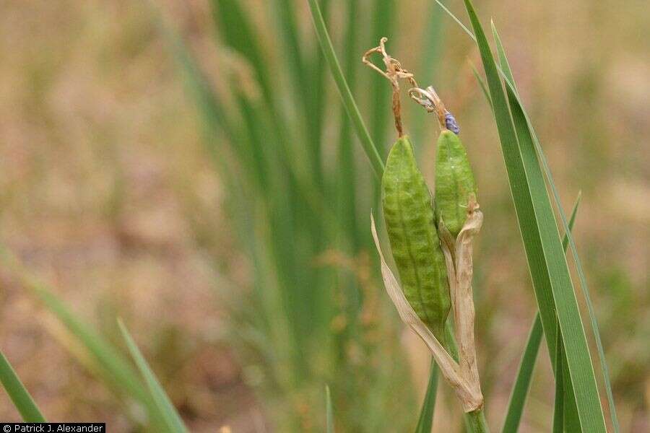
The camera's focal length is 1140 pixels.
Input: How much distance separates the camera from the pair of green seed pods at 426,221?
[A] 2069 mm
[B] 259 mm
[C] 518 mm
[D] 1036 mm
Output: [B]
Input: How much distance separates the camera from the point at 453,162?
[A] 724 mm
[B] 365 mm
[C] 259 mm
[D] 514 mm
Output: [C]
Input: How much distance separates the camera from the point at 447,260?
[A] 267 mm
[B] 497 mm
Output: [A]
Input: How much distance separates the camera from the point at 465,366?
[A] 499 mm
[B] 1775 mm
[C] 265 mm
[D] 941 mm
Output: [C]
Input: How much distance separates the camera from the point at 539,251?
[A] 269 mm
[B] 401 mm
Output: [A]
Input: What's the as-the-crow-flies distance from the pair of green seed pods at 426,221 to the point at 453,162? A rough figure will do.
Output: 15 mm
